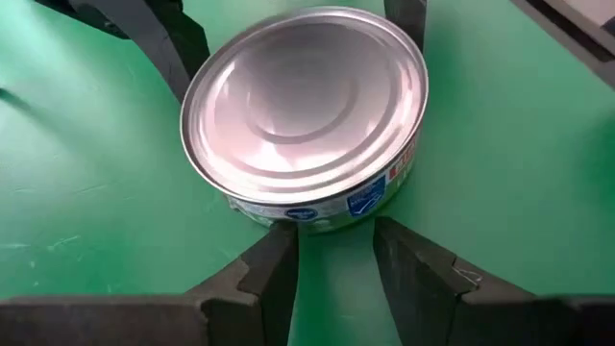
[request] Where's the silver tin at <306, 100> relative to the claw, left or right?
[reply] Left.
